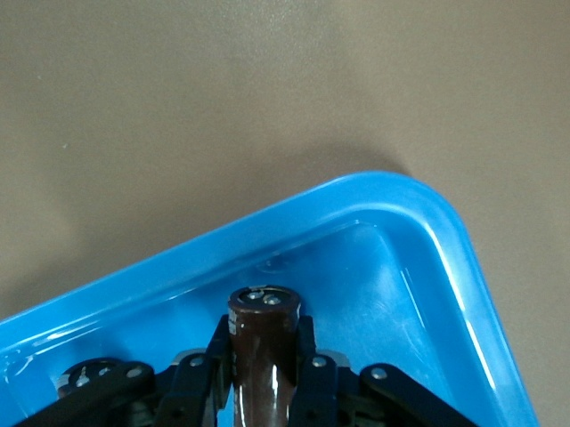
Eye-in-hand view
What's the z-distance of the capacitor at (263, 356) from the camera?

5.1 inches from the camera.

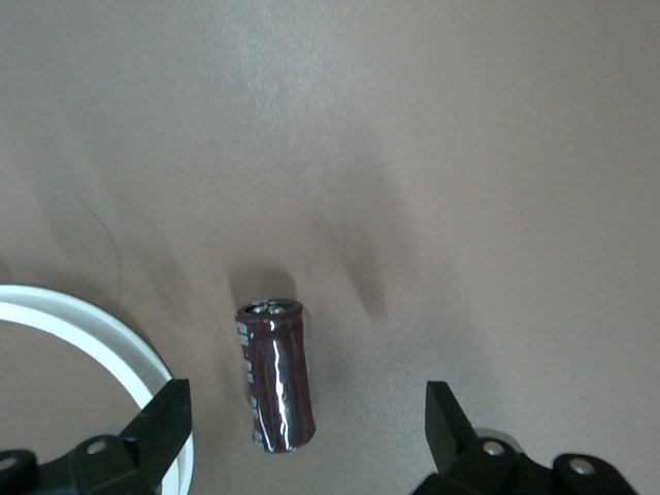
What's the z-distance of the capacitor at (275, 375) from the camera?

6.7 inches from the camera.

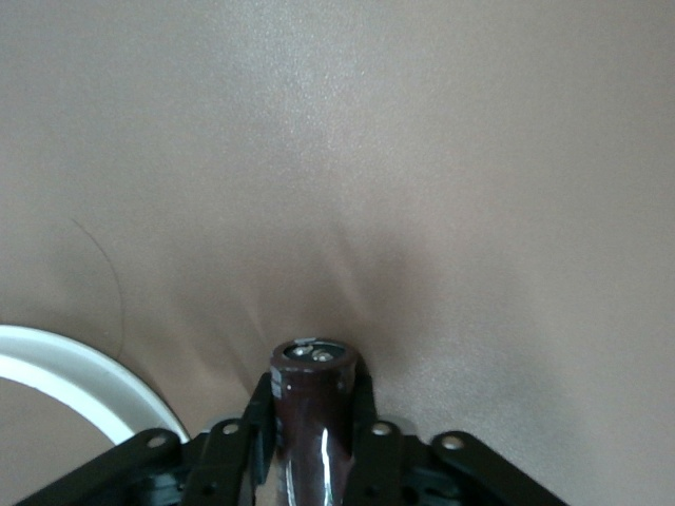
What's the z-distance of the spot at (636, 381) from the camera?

6.1 inches from the camera.

